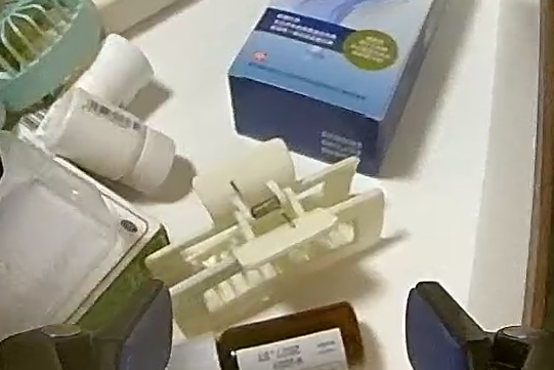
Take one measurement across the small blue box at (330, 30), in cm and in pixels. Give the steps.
Real size ≈ 6.8 cm
Opposite edges: (268, 6), (420, 64)
Size in pixels = √((420 - 268)² + (64 - 6)²) = 163 px
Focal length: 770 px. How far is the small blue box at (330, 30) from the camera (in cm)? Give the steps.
Depth = focal length × real size / size in pixels = 770 × 6.8 / 163 = 32.1 cm
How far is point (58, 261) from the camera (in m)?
0.26
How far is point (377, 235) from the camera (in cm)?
29.0
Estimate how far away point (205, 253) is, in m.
0.27
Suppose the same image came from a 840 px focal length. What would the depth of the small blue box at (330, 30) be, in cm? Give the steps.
Depth = focal length × real size / size in pixels = 840 × 6.8 / 163 = 35.0 cm
